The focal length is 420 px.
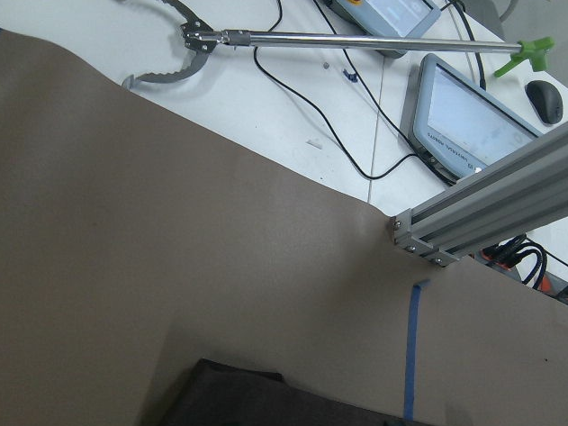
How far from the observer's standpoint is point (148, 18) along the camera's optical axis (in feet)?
1.68

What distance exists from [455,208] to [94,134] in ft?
0.94

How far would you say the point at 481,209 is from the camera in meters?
0.33

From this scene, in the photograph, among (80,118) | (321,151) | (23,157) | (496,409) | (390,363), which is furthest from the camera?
(321,151)

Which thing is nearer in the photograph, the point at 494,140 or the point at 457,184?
the point at 457,184

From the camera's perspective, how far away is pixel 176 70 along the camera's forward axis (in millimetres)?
501

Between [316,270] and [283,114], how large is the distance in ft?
0.88

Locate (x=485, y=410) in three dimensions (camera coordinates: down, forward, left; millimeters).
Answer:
(181, 380, -185)

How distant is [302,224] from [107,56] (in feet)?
0.97

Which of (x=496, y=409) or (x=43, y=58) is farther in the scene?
(x=496, y=409)

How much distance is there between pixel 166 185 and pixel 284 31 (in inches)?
15.72

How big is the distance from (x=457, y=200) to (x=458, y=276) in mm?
118

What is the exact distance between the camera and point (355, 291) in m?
0.36

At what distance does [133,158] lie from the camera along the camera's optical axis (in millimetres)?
318

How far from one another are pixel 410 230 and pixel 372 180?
20.8cm

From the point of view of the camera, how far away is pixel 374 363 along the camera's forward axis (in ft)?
1.13

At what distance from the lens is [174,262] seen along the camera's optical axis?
11.86 inches

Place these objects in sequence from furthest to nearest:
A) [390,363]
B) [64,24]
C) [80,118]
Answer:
[64,24], [390,363], [80,118]

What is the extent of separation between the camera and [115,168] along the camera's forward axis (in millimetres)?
308

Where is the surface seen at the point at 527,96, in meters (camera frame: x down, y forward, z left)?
(-0.252, 0.907, -0.529)

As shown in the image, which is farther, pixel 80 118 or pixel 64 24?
pixel 64 24

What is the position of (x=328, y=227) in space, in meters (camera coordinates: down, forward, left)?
(0.013, 0.378, -0.040)

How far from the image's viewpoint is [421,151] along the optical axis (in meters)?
0.65
